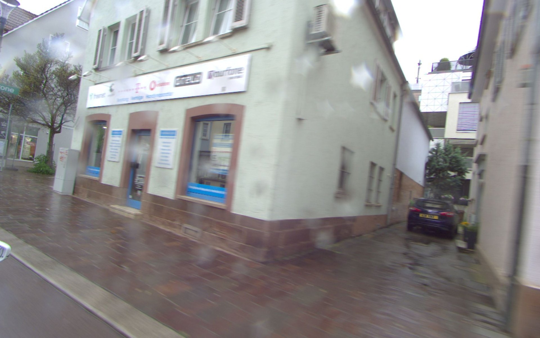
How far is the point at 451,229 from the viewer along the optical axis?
1114 cm

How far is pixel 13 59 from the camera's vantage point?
1682 cm

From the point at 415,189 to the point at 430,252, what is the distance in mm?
10950

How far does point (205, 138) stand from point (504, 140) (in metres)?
10.6

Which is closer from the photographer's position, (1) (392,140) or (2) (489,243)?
(2) (489,243)

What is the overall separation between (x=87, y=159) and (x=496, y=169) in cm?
1185

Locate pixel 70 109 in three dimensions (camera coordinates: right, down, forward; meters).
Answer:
(-11.30, -3.65, 15.59)

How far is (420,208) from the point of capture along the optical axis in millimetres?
11749

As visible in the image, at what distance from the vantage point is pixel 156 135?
22.6 feet

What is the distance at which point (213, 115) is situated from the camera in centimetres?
593

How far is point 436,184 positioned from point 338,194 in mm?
16746

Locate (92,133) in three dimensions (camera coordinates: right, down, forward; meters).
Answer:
(-6.08, -1.40, 9.45)

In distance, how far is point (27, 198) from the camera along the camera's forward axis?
303 inches

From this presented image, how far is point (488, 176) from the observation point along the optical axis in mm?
7892

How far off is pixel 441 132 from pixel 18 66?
30.8m

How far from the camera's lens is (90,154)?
9424mm

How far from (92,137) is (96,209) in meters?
3.22

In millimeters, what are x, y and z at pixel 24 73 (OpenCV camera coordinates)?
(-13216, -5292, 14853)

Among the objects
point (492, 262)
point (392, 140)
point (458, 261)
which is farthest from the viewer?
point (392, 140)

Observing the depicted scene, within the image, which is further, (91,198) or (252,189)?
(91,198)

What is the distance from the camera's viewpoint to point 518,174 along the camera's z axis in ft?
13.8

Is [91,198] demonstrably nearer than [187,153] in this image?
No

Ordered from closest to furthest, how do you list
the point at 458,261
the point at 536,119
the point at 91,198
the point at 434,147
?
the point at 536,119
the point at 458,261
the point at 91,198
the point at 434,147
